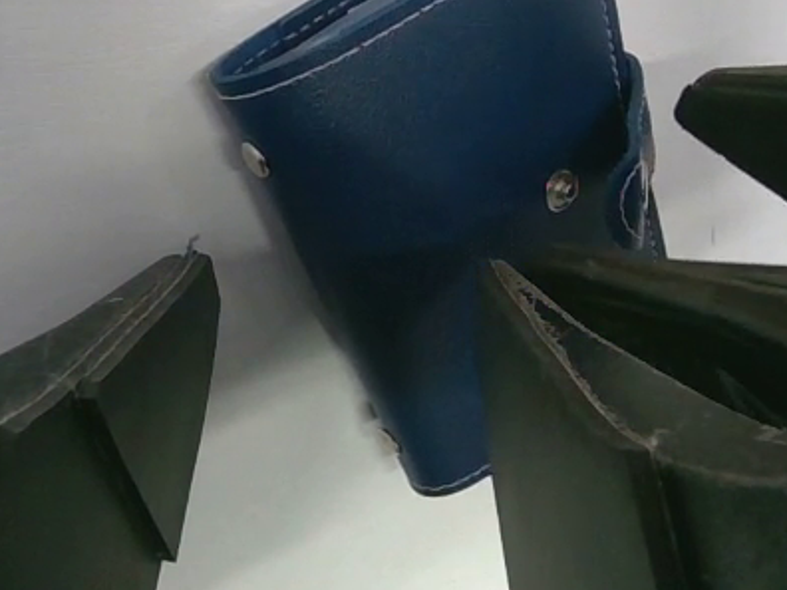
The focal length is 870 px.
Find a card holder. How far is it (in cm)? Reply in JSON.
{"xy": [432, 98], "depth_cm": 15.2}
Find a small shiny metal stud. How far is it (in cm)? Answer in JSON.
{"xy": [561, 185], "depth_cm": 17.1}
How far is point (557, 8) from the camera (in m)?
0.159
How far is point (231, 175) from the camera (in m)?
0.152
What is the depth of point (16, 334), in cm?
13.7
